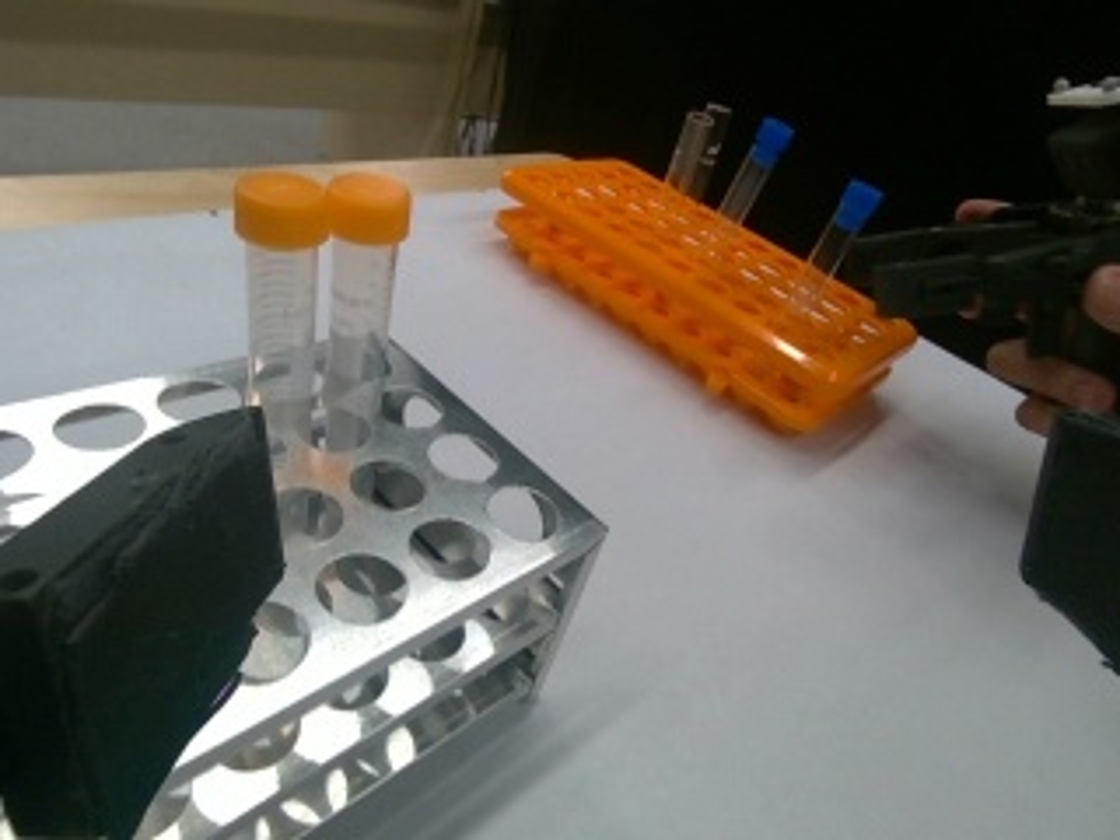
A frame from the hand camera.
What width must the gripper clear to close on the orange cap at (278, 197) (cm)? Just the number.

1.9

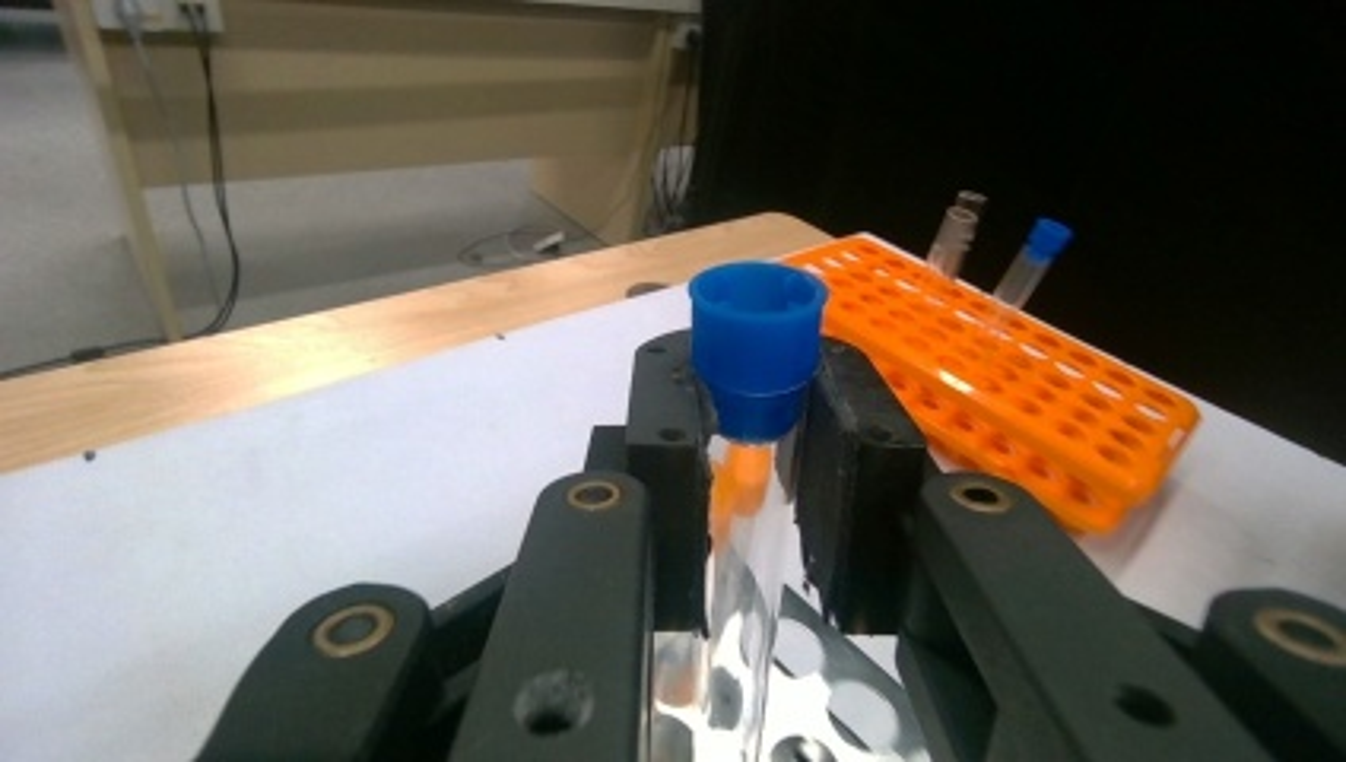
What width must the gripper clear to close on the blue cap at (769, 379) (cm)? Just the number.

1.7

